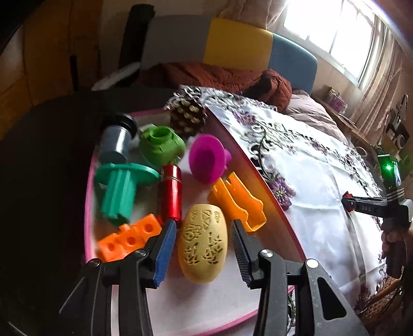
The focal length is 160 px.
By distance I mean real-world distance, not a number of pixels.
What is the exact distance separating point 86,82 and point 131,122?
3.796 ft

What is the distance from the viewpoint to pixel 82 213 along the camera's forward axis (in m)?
0.146

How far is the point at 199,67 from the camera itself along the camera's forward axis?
25.43 inches

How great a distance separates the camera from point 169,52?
681mm

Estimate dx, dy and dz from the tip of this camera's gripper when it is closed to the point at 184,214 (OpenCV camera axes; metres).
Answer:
(-0.019, 0.002, 0.036)

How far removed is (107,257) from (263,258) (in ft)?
0.395

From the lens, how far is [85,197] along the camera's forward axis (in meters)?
0.160

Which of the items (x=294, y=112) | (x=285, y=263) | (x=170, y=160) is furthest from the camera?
(x=294, y=112)

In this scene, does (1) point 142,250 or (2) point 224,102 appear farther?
(2) point 224,102

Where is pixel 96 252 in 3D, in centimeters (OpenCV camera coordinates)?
(-9.5, 6.4, 10.8)

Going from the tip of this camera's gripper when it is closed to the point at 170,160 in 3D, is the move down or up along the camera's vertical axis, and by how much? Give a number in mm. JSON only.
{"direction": "up", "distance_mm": 58}

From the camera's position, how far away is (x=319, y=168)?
28.6 centimetres

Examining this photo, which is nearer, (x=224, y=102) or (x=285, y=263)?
(x=285, y=263)

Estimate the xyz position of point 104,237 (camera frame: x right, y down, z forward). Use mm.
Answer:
(-99, 57, 129)

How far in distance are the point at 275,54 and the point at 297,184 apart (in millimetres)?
921

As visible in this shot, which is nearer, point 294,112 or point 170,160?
point 170,160

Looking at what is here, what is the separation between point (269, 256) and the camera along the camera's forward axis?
7.2cm

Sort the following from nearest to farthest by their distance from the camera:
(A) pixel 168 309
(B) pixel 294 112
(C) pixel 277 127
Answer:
(A) pixel 168 309, (C) pixel 277 127, (B) pixel 294 112

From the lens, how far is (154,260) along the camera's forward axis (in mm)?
70

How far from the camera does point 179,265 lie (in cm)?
13.3

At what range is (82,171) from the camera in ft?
0.598

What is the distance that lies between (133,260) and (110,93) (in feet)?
1.511

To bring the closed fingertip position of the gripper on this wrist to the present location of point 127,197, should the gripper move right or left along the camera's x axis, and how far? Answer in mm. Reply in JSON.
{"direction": "left", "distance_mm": 71}

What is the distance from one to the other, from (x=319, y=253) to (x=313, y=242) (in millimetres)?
20

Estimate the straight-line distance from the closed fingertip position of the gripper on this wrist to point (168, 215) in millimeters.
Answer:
34

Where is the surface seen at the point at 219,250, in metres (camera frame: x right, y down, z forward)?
(0.012, 0.052, 0.108)

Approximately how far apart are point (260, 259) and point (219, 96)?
1.325ft
